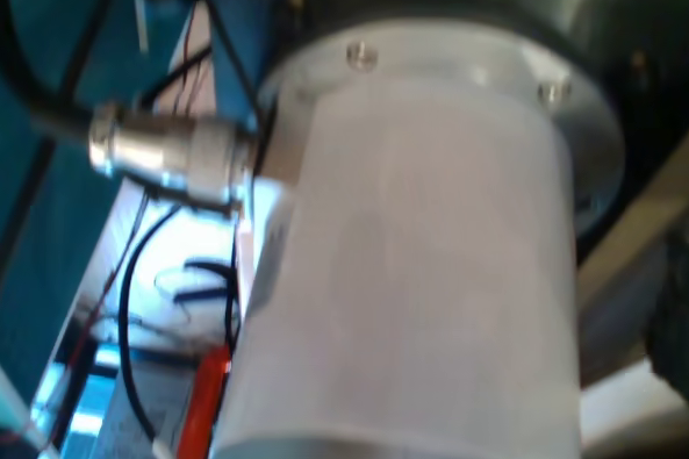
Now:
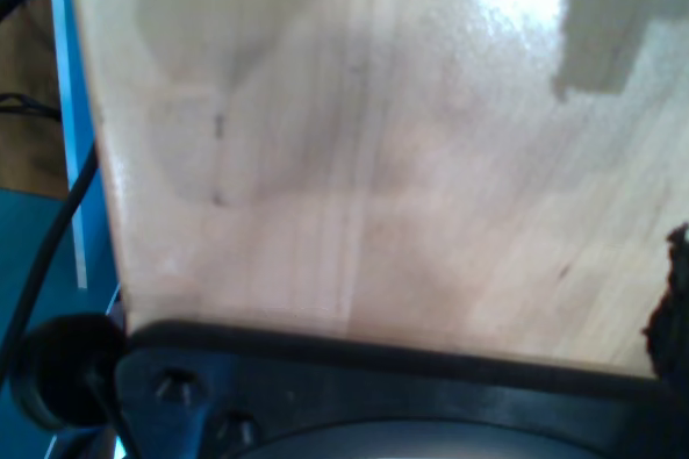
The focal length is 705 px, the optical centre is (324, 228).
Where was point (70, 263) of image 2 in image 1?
[133, 29]
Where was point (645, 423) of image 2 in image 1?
[599, 11]
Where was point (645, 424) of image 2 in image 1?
[599, 12]
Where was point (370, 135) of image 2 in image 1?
out of view
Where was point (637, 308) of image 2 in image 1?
out of view
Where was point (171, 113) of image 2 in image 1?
out of view
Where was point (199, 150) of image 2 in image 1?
out of view
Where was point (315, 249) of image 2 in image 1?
out of view
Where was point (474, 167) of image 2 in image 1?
out of view
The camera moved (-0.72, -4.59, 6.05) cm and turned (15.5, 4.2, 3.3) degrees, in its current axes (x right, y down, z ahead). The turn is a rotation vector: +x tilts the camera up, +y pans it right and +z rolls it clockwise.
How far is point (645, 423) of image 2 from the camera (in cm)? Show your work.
In image 1: (599, 11)
Lens distortion: small
Without the rotation = (599, 11) rotated by (-15.5, -4.2, -3.3) degrees = (523, 198)
Parallax in y = 198 − 423 = -225 px
Pixels from centre = 198 − 228 = -30 px
Depth = (focal length × move down − pixels from centre × move ahead) ÷ parallax = (705 × (-4.59) − (-30) × 6.05) ÷ (-225) = (-3235.95 − (-181.5)) ÷ (-225) = -3054.45 ÷ (-225) = 13.6 cm
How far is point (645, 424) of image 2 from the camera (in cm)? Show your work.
In image 1: (599, 12)
Lens distortion: small
Without the rotation = (599, 12) rotated by (-15.5, -4.2, -3.3) degrees = (523, 199)
Parallax in y = 199 − 424 = -225 px
Pixels from centre = 199 − 228 = -29 px
Depth = (focal length × move down − pixels from centre × move ahead) ÷ parallax = (705 × (-4.59) − (-29) × 6.05) ÷ (-225) = (-3235.95 − (-175.45)) ÷ (-225) = -3060.5 ÷ (-225) = 13.6 cm
